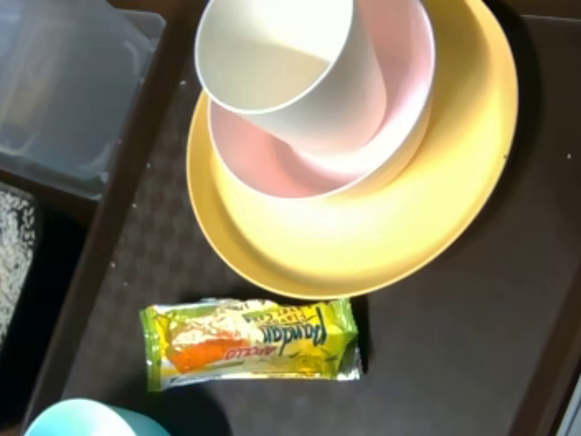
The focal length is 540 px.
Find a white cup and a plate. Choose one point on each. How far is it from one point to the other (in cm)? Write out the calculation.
White cup: at (284, 52), depth ~ 23.0 cm
Plate: at (332, 246), depth ~ 29.3 cm
Offset across the image ~ 8.3 cm
Depth offset = 29.3 - 23.0 = 6.3 cm
Distance = sqrt(offset across the image**2 + depth offset**2) = sqrt(8.3**2 + 6.3**2) = 10.4 cm
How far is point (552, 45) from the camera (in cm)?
25.4
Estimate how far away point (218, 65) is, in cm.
23.6
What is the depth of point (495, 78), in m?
0.255
